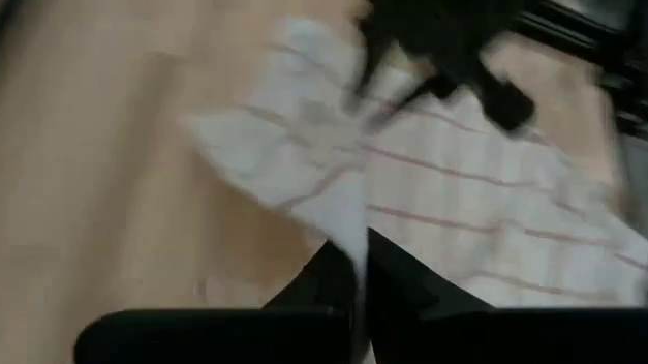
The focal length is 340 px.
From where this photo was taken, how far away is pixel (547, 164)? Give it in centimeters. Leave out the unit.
43.9

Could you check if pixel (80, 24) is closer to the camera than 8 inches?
no

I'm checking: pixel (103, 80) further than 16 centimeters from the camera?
yes

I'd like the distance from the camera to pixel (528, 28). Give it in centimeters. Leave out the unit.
51.8

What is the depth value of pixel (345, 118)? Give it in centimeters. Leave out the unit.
37.5

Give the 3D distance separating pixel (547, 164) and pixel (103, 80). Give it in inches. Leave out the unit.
20.6

